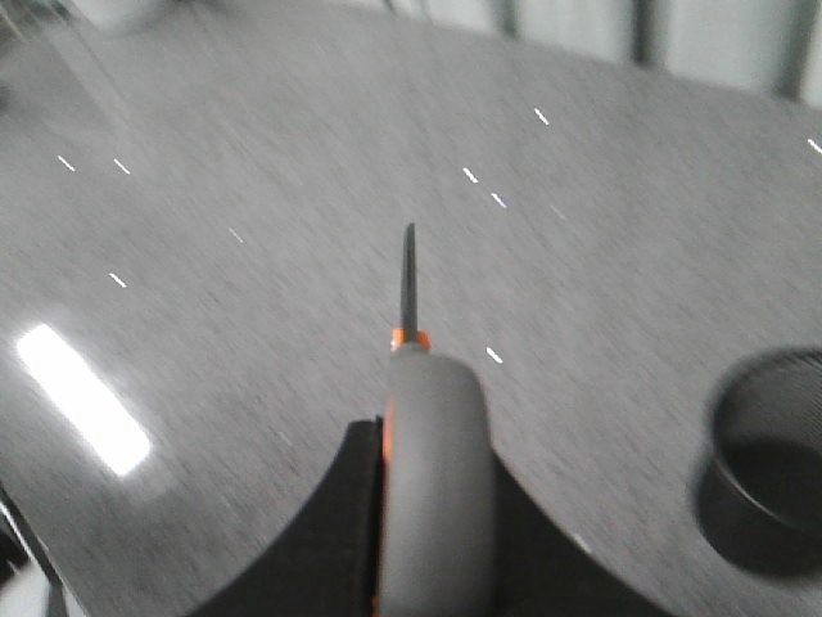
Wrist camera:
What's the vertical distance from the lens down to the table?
about 0.374 metres
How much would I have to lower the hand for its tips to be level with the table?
about 0.264 metres
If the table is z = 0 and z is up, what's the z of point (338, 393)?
about 0.000 metres
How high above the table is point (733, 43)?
about 0.019 metres
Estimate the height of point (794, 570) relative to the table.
about 0.018 metres
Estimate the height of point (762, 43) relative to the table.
about 0.020 metres
